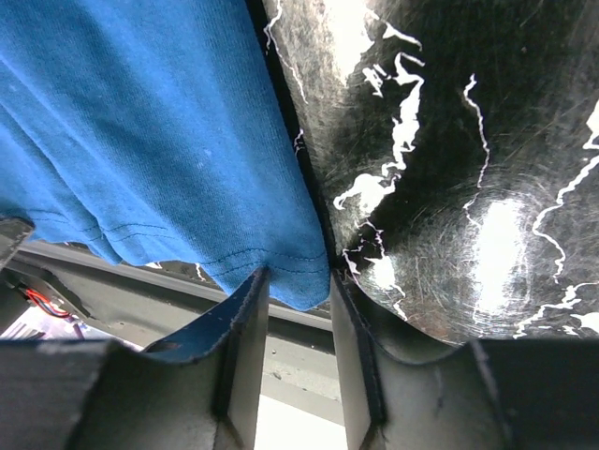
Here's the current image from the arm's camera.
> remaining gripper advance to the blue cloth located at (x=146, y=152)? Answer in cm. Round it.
around 2 cm
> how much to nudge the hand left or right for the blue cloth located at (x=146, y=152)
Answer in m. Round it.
left by 0.05 m
